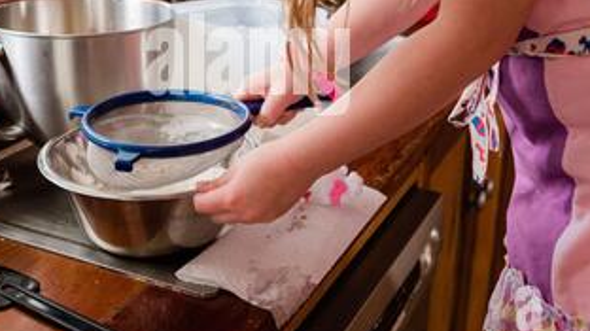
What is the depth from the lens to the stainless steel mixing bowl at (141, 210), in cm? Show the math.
Edges: (38, 154), (220, 230)
True span across the line of sight ≈ 17.5 cm
Apparent span = √((220 - 38)² + (230 - 154)²) = 197 px
Focal length ≈ 840 px
Depth = focal length · true span / apparent span = 840 · 17.5 / 197 = 74.6 cm
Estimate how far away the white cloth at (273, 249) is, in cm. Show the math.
Edges: (176, 275), (386, 198)
True span across the line of sight ≈ 20.6 cm
Apparent span = √((386 - 176)² + (275 - 198)²) = 224 px
Depth = focal length · true span / apparent span = 840 · 20.6 / 224 = 77.2 cm
